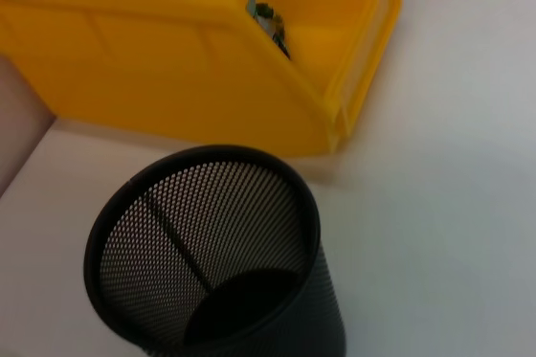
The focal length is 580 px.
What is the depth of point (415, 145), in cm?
33.8
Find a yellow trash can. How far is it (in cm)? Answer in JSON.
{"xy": [191, 77], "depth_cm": 29.9}
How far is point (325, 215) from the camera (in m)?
0.321
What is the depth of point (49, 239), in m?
0.346
